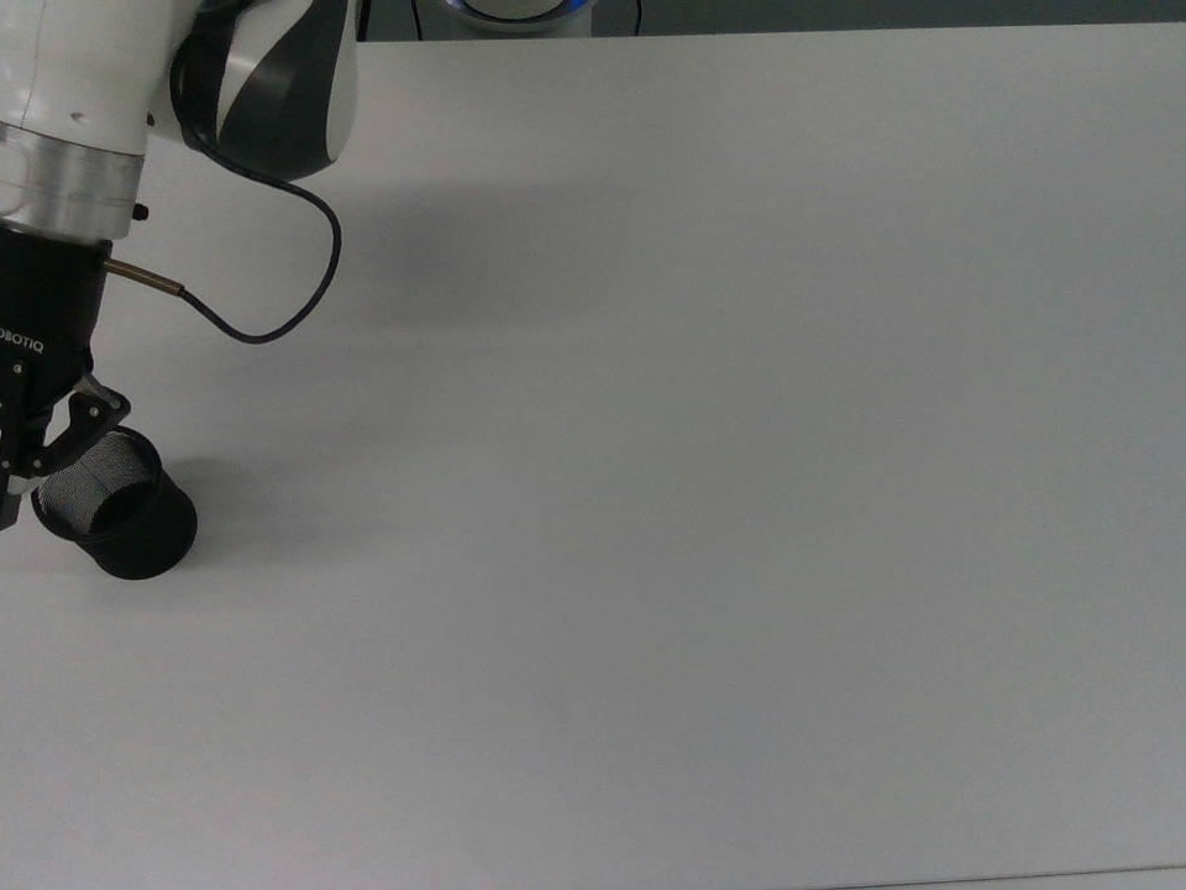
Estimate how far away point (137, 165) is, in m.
0.585
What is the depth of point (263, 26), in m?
0.620
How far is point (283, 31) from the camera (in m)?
0.622
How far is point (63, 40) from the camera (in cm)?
53.2
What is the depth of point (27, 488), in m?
0.633
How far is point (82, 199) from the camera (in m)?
0.562
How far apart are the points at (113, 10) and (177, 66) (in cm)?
7.7
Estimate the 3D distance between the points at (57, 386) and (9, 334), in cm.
3.7
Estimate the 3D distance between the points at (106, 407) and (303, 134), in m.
0.190
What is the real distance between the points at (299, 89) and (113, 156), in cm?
11.0
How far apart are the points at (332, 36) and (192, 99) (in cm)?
8.7
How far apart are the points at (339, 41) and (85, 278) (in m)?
0.197
